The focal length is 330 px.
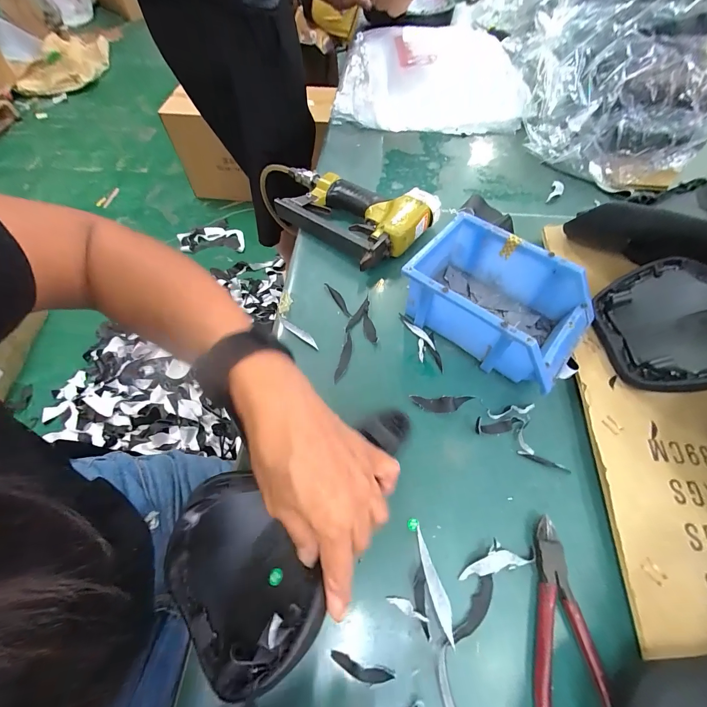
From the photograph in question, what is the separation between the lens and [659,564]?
0.257 m

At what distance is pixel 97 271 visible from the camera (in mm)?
229

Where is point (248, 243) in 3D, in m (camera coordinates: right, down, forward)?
(-0.500, -0.521, 1.570)

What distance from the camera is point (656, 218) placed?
0.352 m

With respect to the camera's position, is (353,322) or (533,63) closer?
(353,322)

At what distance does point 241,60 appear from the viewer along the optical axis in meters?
0.677

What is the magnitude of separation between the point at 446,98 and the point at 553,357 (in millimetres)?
979

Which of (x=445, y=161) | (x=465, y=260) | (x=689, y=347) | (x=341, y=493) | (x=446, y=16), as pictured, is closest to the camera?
(x=341, y=493)

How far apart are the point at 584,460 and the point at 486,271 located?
0.758ft

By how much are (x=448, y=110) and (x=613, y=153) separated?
58.4cm

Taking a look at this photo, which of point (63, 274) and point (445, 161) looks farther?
point (445, 161)

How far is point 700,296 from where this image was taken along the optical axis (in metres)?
0.331

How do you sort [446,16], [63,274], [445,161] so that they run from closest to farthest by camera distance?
[63,274] → [445,161] → [446,16]

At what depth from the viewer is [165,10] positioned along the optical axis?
2.088 ft

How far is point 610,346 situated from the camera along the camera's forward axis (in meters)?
0.339

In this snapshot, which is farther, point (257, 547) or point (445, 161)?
point (445, 161)

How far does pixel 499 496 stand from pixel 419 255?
0.244 metres

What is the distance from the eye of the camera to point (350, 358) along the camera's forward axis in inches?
14.60

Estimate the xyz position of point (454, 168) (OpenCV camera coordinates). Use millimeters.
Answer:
(168, -308, 551)

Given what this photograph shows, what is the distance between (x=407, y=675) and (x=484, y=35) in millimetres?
1252

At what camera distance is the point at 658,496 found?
0.921 feet

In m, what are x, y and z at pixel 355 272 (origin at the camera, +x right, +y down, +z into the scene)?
(0.003, -0.106, 0.433)

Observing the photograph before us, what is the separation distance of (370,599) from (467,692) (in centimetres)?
8.4
